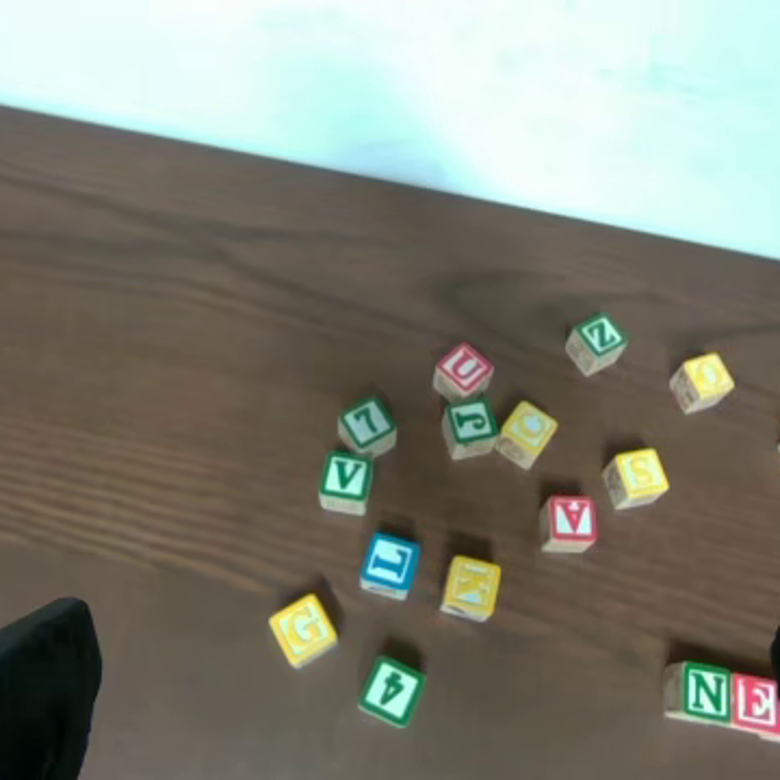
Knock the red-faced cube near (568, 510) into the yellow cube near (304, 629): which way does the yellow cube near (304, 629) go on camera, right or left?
left
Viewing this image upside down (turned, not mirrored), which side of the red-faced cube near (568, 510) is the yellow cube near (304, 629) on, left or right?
right
